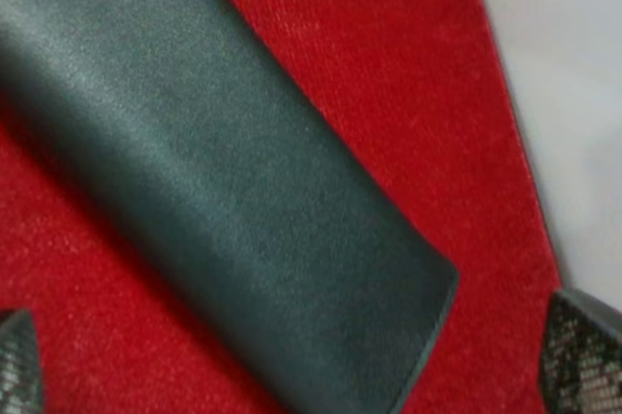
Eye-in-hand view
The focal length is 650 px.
Query: Tell me whether the case at x=201, y=175 is left or right of the end effector.
(1) right (2) left
Result: (2) left
